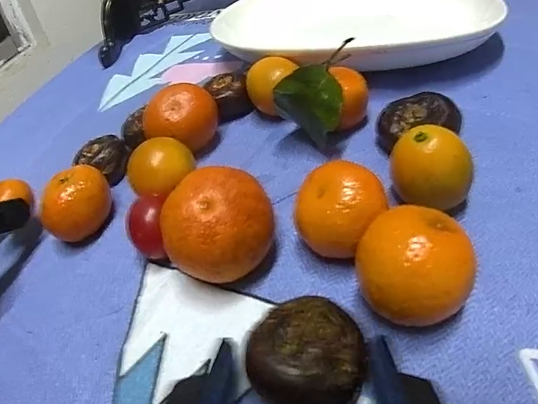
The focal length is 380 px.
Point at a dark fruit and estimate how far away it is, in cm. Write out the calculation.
Position in the image: (306, 353)
Edge pixels: (245, 357), (366, 357)
Span in the image = 366 − 245 = 121 px
Real span ≈ 3.5 cm
Depth = focal length × real span / span in the image = 380 × 3.5 / 121 = 11.0 cm
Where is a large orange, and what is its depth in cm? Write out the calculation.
Position in the image: (340, 197)
Edge pixels: (308, 246), (364, 167)
Span in the image = √((364 − 308)² + (246 − 167)²) = 97 px
Real span ≈ 3.7 cm
Depth = focal length × real span / span in the image = 380 × 3.7 / 97 = 14.5 cm
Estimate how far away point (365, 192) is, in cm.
13.8
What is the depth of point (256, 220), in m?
0.14
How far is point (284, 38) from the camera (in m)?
0.31
